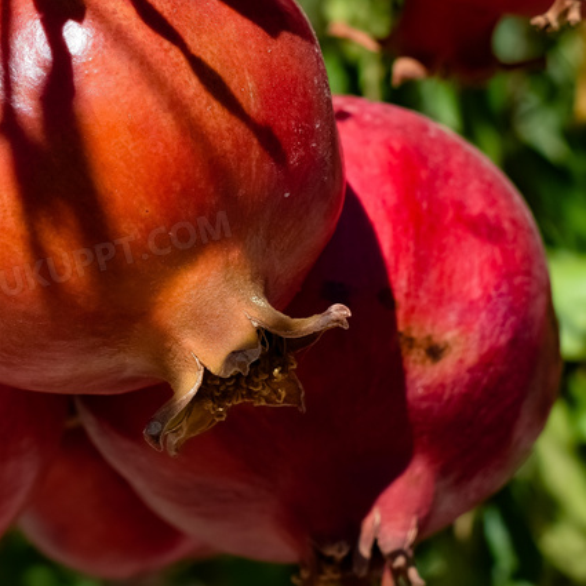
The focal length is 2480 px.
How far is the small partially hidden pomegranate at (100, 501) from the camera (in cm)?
51.9
